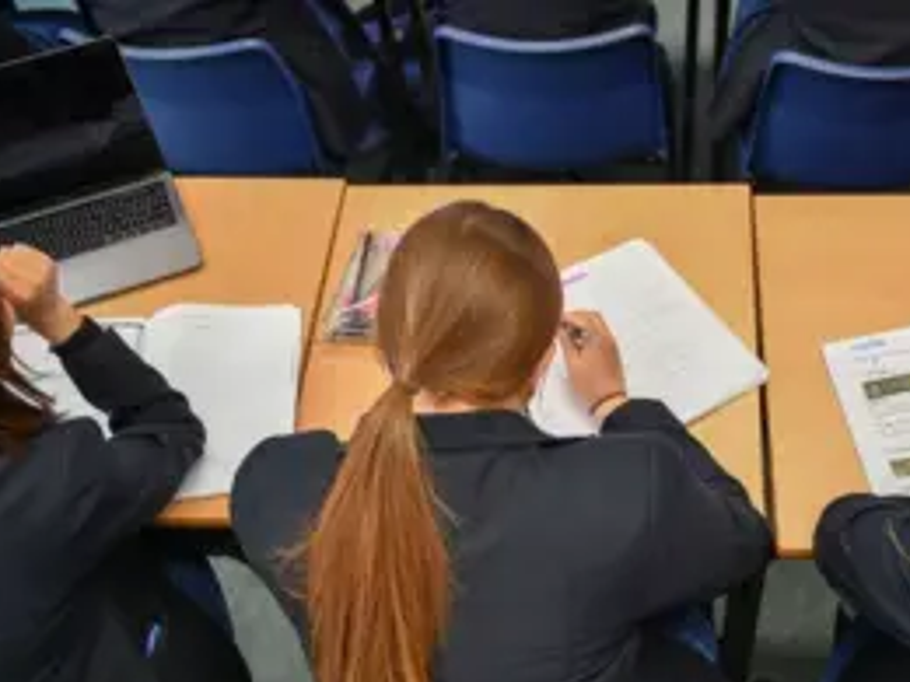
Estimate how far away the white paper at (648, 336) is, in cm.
172.9
